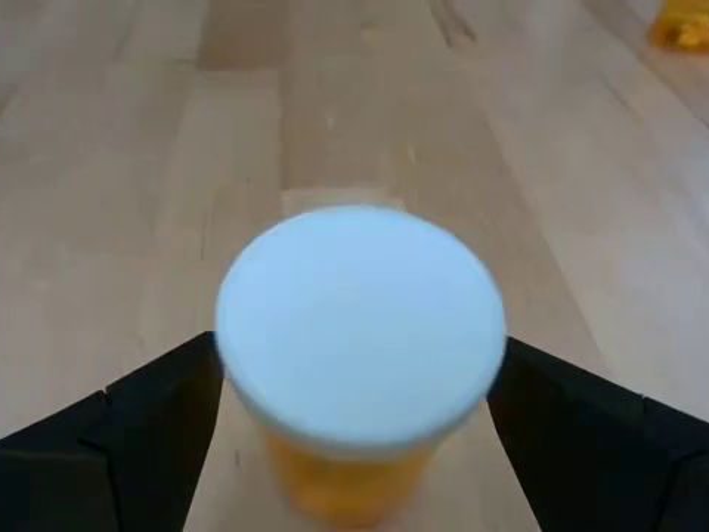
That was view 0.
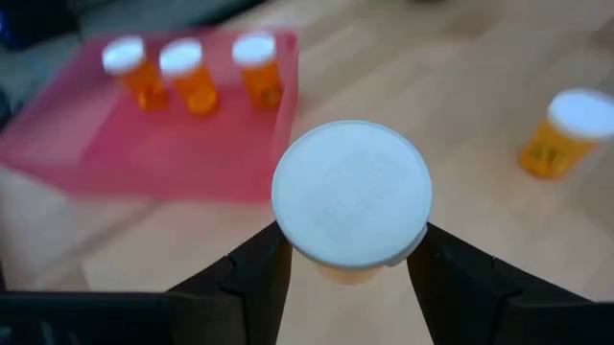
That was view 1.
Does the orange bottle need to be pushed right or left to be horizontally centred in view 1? Right
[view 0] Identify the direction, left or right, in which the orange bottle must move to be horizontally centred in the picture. Left
